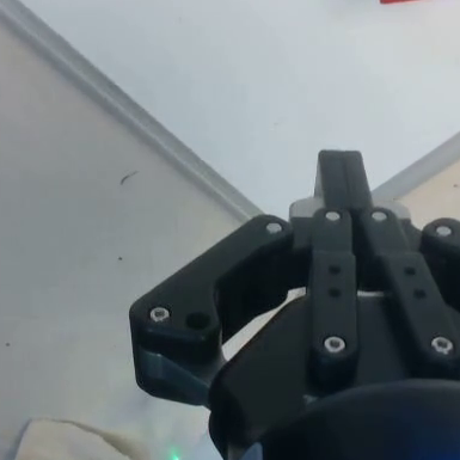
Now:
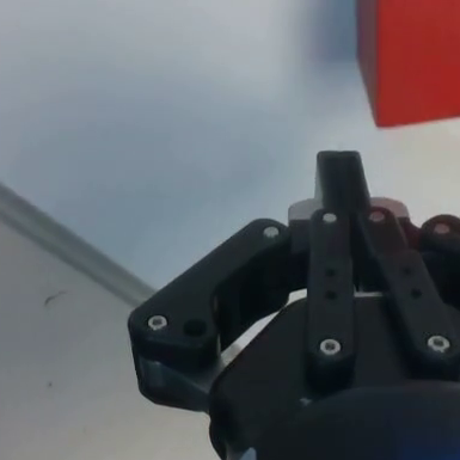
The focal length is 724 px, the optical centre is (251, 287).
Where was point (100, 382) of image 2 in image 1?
[161, 258]
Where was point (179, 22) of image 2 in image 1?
out of view
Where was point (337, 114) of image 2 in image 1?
[359, 11]
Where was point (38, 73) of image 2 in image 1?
out of view
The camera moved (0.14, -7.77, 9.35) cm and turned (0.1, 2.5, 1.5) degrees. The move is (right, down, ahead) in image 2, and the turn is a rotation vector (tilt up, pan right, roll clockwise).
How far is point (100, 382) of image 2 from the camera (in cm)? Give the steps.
In image 1: (161, 258)
Lens distortion: small
Without the rotation = (161, 258) rotated by (-0.1, -2.5, -1.5) degrees = (128, 262)
Shift in y = 262 - 382 = -120 px
Pixels from centre = 262 - 287 = -25 px
Depth = (focal length * move down - pixels from centre * move ahead) / shift = (724 * (-7.77) - (-25) * 9.35) / (-120) = (-5625.48 - (-233.75)) / (-120) = -5391.73 / (-120) = 44.9 cm
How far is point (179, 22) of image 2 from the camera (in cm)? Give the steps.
In image 1: out of view, so can't triangulate
Estimated depth ≈ 27.7 cm
